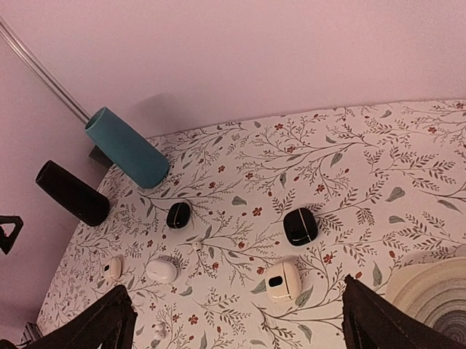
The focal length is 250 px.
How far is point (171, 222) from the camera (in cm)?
44.9
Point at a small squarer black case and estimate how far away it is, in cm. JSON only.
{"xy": [300, 225], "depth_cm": 32.0}
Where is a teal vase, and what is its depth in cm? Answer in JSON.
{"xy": [132, 153], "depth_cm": 51.2}
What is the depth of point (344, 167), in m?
0.37
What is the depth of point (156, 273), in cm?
38.7
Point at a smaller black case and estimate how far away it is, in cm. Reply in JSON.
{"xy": [180, 211], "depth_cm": 45.4}
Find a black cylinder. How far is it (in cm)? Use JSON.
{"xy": [67, 189], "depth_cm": 53.1}
